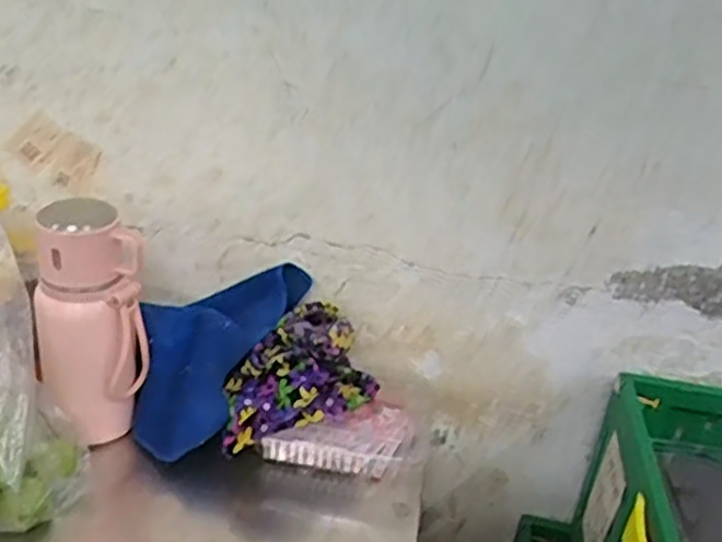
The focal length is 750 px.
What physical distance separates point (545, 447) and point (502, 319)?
0.502 feet

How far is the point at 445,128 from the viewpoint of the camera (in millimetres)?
622

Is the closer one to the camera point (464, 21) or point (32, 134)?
point (464, 21)

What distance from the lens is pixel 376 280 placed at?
69.8cm

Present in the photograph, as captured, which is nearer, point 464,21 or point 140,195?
point 464,21

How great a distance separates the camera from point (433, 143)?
63.2cm

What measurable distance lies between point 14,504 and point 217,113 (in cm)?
35.3

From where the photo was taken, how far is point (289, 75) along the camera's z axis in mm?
633

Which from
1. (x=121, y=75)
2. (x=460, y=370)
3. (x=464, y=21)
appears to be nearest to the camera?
(x=464, y=21)

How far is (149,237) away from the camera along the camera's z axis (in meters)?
0.715

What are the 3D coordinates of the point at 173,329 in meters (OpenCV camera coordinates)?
(-0.167, 0.052, 0.670)

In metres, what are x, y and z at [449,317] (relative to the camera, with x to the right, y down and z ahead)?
(0.082, 0.043, 0.703)

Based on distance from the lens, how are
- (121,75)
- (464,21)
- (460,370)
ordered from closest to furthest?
(464,21) → (121,75) → (460,370)

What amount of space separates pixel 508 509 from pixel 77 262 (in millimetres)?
496

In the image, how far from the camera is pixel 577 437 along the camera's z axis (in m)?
0.744

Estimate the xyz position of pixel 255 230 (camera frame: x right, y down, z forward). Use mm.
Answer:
(-98, -38, 696)

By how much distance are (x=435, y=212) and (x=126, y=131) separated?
28.5cm

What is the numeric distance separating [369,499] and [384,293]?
18.5 cm

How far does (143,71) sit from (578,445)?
1.766ft

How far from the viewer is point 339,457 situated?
65.6 cm

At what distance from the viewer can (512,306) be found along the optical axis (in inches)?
27.06

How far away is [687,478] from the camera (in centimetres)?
72.8
